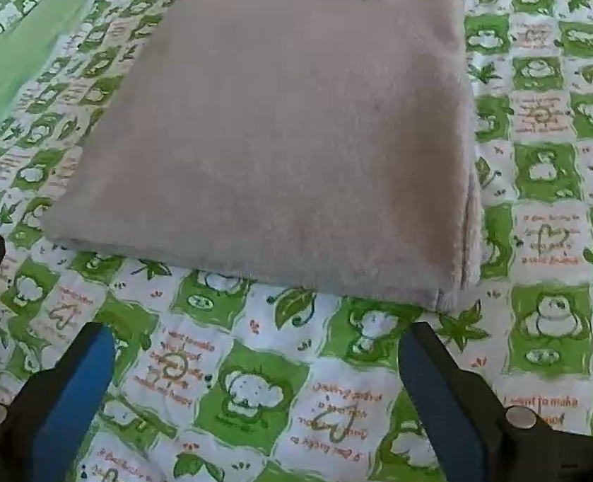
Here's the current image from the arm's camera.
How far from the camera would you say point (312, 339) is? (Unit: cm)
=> About 19.6 centimeters from the camera.
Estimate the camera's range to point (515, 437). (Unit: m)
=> It's 0.071 meters away.
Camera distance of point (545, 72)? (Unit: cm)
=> About 25.7 centimeters.
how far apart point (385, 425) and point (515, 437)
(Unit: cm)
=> 10.3 centimeters or so.
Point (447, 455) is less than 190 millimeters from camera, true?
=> Yes
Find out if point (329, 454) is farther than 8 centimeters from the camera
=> Yes
